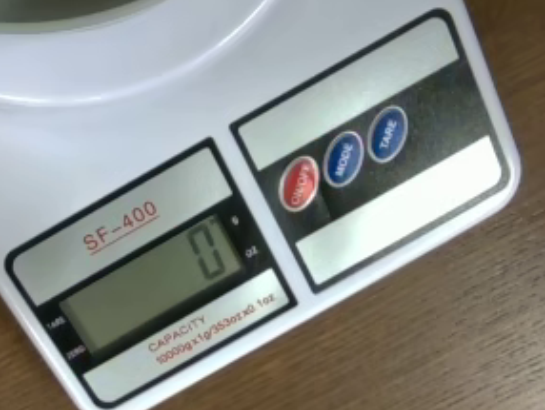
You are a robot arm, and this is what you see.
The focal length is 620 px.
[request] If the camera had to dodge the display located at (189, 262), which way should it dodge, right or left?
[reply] right
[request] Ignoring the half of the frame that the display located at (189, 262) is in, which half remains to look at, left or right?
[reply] right
